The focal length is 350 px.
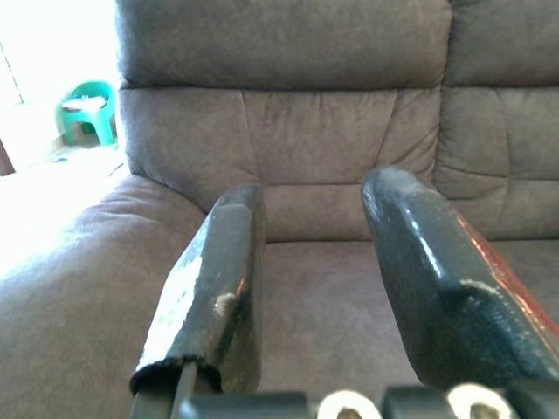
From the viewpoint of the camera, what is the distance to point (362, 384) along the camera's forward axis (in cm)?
42.9

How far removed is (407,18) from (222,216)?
71.7 cm

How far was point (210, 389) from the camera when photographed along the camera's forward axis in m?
0.062

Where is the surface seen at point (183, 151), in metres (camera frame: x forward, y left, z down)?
(0.687, 0.186, -0.097)

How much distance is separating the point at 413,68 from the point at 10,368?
76.0 centimetres

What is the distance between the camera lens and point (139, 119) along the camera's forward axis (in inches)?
27.37

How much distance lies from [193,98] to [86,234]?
327mm

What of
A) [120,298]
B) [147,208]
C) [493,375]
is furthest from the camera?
[147,208]

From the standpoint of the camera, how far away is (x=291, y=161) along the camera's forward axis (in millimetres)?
696

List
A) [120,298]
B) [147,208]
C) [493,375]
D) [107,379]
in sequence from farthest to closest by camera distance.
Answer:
1. [147,208]
2. [120,298]
3. [107,379]
4. [493,375]

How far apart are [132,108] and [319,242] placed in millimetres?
465

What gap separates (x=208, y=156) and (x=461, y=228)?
2.138 ft

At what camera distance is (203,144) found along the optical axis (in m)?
0.685

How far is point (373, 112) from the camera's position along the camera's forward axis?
70.6cm

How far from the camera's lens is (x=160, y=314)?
63mm

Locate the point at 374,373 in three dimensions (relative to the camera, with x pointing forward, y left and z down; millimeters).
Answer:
(440, -122, 220)

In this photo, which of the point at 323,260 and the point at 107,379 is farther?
the point at 323,260

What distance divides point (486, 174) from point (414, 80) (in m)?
0.245

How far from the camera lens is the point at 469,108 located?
0.711 metres

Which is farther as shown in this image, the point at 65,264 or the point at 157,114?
the point at 157,114

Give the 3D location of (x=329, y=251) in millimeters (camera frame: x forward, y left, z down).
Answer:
(684, -100, 100)

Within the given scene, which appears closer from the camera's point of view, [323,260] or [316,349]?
[316,349]

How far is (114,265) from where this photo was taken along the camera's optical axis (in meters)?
0.478
